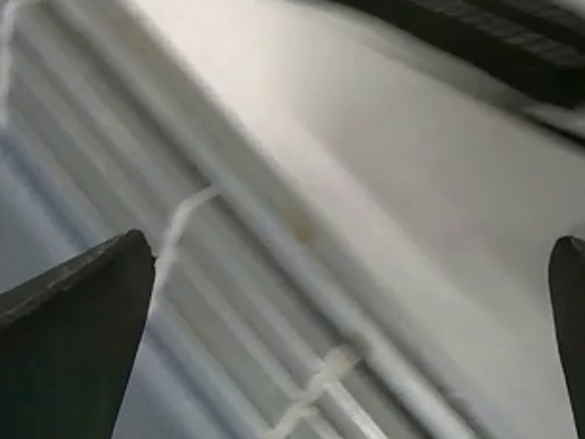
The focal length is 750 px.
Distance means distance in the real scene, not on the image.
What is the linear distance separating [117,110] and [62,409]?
0.502 feet

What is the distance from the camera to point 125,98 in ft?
0.81

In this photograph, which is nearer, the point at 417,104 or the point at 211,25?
the point at 417,104

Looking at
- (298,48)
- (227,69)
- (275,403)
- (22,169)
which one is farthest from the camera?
(22,169)

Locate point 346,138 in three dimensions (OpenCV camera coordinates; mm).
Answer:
(13, -19, 177)

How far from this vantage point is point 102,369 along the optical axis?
0.13m

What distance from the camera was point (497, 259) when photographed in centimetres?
15.9

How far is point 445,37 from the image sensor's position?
0.15 metres

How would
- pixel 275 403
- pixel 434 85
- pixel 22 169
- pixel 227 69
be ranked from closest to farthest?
pixel 434 85
pixel 227 69
pixel 275 403
pixel 22 169

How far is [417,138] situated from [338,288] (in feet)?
0.19

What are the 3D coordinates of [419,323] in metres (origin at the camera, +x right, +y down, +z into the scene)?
(0.031, 0.025, 0.184)

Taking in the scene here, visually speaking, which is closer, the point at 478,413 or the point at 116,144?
the point at 478,413

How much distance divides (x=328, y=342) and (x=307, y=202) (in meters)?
0.05

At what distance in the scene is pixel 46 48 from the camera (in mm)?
267

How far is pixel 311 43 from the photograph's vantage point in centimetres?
17.3

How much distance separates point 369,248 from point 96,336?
7.9cm

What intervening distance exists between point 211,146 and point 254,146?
0.070ft

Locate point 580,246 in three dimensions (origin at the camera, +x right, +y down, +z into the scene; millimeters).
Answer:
(52, 5, 131)

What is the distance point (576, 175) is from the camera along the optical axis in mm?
137

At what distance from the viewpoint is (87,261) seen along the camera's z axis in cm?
12.8

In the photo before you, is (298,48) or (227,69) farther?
(227,69)

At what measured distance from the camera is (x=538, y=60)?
13.4cm

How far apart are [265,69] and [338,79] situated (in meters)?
0.02
